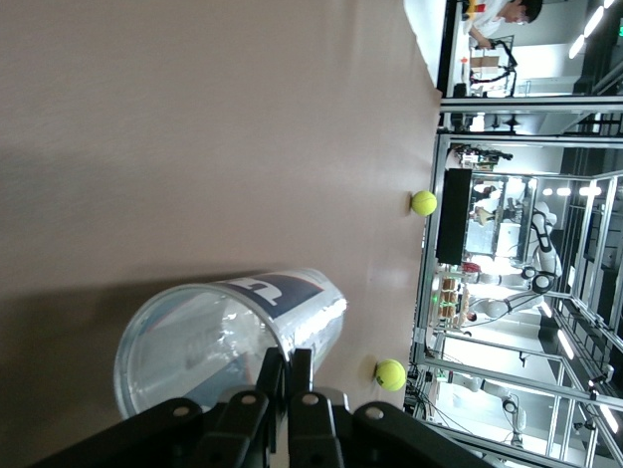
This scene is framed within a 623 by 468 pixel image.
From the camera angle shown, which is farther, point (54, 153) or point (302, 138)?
point (302, 138)

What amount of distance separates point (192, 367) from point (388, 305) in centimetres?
75.2

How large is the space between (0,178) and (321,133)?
1.048 feet

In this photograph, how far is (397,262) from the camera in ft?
3.145

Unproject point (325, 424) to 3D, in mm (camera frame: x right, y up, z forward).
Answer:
(4, -53, 106)

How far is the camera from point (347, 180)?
0.522 meters

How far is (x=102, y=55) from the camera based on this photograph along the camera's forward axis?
0.173m

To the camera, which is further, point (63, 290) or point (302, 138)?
point (302, 138)

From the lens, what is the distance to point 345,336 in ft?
1.959

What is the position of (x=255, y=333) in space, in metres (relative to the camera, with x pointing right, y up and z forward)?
(-0.037, -0.065, 0.253)

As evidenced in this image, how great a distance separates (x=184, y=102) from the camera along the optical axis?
223mm

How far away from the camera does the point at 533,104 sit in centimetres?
133.3

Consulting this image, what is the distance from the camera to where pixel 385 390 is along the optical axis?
3.370 ft

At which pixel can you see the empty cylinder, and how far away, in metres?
(225,340), 0.233 metres

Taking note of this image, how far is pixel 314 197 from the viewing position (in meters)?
0.424

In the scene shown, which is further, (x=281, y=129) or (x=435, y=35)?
(x=435, y=35)

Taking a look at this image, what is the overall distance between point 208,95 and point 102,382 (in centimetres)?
17.4

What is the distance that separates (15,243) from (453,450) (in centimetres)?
16.7
